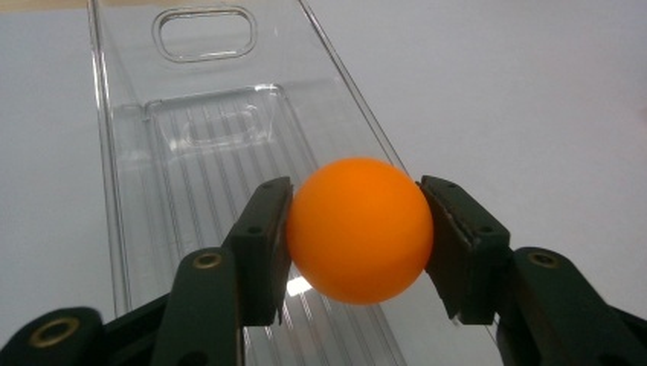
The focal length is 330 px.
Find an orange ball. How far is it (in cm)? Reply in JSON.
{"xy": [360, 224], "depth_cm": 6.9}
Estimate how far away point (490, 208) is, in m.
0.209
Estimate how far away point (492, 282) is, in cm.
6.4
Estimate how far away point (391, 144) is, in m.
0.222
